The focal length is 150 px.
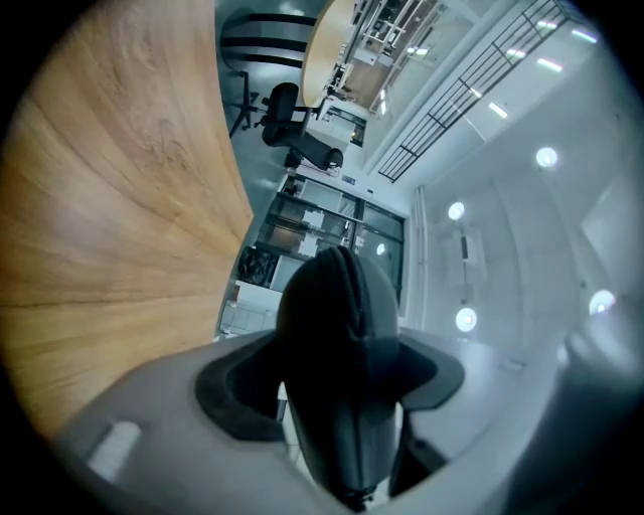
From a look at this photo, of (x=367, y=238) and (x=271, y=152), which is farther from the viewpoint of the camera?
(x=367, y=238)

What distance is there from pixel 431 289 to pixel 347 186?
396.4 cm

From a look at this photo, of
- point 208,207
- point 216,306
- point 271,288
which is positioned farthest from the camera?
point 271,288

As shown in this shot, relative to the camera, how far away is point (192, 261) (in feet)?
1.180

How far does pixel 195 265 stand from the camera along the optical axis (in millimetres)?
381

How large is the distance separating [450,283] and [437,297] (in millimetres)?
546

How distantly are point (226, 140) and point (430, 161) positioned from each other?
5559 mm

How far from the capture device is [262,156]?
2127 millimetres

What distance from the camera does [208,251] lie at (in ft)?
1.463

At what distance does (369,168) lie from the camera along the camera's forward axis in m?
4.506

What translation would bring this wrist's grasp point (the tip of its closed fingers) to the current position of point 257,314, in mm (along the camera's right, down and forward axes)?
(-1408, 1110, 2591)

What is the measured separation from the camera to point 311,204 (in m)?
4.099

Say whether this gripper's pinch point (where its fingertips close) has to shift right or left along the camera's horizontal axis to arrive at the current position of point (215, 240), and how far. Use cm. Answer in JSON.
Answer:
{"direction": "left", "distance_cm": 41.7}

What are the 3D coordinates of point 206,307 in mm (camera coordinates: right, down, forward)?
(-497, 214, 504)

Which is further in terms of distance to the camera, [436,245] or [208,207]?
[436,245]

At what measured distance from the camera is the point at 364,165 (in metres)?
4.475

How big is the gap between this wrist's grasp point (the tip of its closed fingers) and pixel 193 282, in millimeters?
516

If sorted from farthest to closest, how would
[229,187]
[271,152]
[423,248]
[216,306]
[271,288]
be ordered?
[423,248], [271,288], [271,152], [216,306], [229,187]

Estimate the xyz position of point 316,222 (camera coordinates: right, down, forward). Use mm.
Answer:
(-326, -887, 4061)

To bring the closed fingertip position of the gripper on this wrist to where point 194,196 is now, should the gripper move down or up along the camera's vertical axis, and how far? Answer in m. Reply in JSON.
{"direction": "up", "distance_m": 0.202}

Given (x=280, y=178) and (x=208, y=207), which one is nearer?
(x=208, y=207)

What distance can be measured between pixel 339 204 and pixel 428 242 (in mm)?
3113

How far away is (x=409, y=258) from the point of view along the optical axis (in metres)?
4.379

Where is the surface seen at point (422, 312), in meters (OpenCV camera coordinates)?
(2.534, 1.552, 3.585)

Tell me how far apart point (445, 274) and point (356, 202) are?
11.305 feet

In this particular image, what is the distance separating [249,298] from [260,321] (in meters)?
0.516

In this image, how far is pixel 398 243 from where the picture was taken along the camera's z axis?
191.33 inches
